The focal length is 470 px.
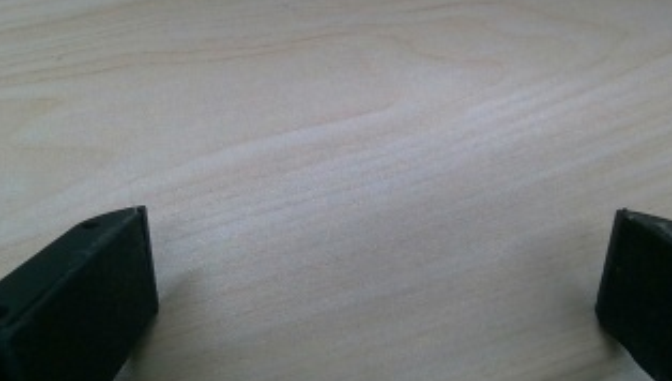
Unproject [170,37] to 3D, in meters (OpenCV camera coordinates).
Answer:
(-0.048, -0.045, 0.136)

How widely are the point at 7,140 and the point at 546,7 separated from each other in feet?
0.514

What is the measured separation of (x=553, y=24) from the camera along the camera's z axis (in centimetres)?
13.9

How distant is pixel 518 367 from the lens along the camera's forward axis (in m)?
0.093

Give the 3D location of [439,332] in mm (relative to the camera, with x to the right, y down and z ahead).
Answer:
(22, 30, 97)

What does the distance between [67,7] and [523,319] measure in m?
0.154

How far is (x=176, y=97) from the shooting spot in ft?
0.413

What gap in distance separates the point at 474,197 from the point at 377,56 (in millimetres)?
50

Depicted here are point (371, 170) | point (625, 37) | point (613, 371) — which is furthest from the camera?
point (625, 37)

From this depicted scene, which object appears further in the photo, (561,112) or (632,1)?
(632,1)

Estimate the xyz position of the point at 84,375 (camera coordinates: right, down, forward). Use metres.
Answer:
(-0.036, 0.027, 0.066)

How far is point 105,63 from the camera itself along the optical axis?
13.2cm

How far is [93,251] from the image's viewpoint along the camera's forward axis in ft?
0.225

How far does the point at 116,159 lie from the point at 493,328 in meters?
0.098

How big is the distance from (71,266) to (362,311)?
57mm

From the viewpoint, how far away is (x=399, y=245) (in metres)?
0.106

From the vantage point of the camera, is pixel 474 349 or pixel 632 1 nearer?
pixel 474 349

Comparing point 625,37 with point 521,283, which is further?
point 625,37

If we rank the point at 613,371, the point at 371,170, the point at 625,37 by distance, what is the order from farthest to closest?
the point at 625,37
the point at 371,170
the point at 613,371

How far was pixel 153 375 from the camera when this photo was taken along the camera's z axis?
0.093 meters

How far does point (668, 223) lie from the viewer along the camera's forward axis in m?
0.077

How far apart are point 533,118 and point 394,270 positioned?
5.7cm

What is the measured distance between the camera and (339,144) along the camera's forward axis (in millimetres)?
119
